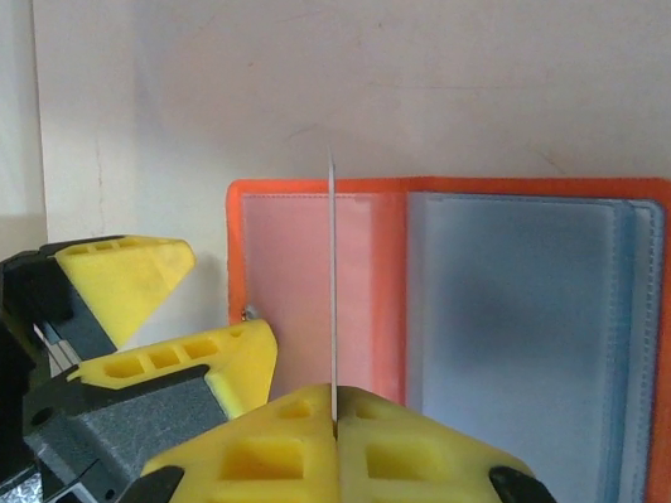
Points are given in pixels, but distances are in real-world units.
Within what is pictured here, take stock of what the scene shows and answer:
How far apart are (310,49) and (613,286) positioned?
13.8 cm

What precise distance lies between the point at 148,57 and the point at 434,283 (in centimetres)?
25.0

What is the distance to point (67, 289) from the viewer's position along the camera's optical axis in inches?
9.09

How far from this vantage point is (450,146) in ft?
0.496

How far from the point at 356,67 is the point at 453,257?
77 mm

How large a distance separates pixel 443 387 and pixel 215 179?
16.3 centimetres

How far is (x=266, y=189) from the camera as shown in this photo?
0.224 metres

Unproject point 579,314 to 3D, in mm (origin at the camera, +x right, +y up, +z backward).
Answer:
(61, -16, -125)

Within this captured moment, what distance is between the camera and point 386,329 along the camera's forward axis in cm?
17.5

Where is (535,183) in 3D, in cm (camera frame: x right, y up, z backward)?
(5.4, 1.8, -13.3)

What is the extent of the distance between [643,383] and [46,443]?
14.9 centimetres

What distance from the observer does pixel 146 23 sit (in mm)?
304

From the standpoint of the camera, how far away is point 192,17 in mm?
260

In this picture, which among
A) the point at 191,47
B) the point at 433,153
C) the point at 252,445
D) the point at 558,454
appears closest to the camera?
the point at 252,445

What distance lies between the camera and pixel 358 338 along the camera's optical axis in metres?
0.185

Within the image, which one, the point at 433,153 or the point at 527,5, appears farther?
the point at 433,153

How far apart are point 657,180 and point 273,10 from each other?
0.536ft

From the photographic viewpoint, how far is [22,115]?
57.1 cm

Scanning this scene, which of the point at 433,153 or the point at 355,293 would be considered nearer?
the point at 433,153

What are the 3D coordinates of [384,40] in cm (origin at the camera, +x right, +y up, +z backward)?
(1.6, 7.1, -16.5)

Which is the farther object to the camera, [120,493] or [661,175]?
[120,493]

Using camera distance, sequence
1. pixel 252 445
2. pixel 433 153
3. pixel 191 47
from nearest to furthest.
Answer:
pixel 252 445
pixel 433 153
pixel 191 47

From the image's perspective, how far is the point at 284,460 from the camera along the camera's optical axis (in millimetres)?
74
